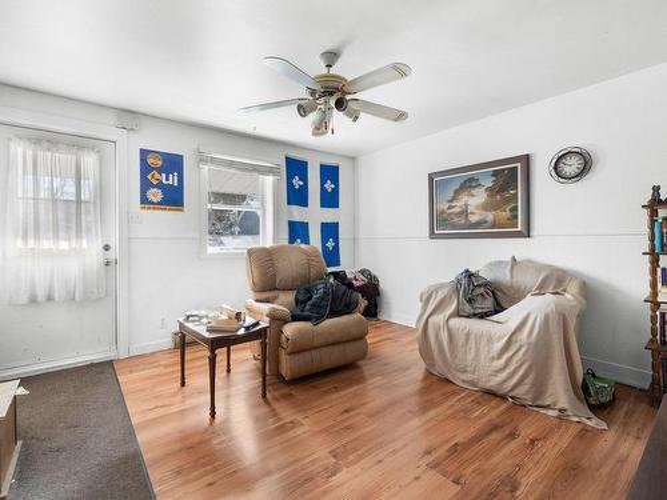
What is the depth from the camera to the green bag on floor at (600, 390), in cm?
228.7
